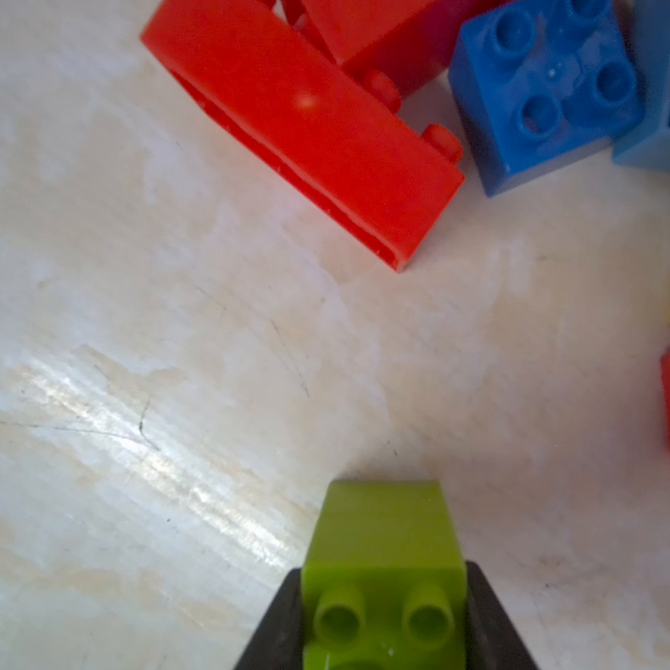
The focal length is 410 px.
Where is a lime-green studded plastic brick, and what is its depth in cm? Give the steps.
Position in the image: (385, 567)
Edges: (304, 608), (464, 608)
Size in the image = 464 − 304 = 160 px
Real size ≈ 3.1 cm
Depth = focal length × real size ÷ size in the image = 410 × 3.1 ÷ 160 = 7.9 cm
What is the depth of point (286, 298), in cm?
11.2
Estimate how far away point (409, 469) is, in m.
0.117
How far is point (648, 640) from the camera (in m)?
0.123
